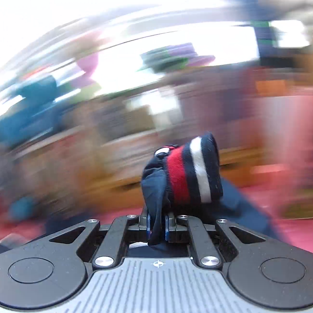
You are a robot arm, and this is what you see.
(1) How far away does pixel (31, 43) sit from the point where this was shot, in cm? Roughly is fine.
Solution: approx. 45 cm
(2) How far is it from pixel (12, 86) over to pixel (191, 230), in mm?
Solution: approx. 560 mm
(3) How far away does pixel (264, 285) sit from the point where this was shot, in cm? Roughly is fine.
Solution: approx. 4 cm
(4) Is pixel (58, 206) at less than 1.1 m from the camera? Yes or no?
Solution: yes
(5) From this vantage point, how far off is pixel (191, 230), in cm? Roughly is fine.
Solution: approx. 8 cm
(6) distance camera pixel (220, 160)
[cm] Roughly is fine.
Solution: approx. 39 cm
